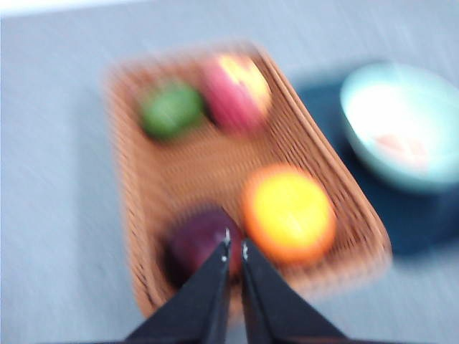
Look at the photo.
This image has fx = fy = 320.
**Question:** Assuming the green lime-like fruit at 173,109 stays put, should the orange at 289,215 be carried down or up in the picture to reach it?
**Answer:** up

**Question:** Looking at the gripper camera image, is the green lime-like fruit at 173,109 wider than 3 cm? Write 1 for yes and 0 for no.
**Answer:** 1

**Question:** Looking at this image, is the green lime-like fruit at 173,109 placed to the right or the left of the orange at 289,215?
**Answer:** left

